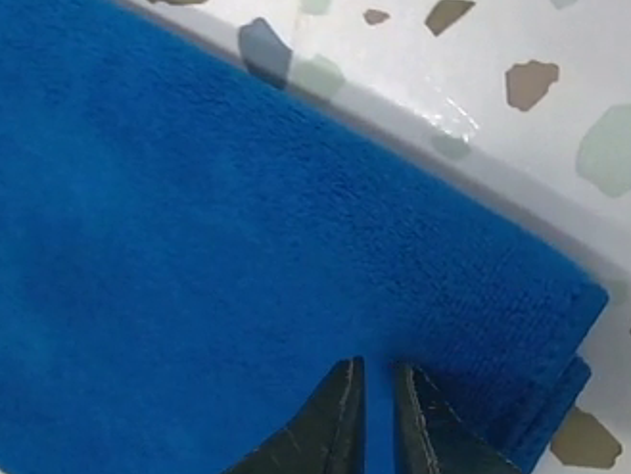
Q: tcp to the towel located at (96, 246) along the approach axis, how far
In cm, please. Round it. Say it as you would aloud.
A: five centimetres
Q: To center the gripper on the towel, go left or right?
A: left
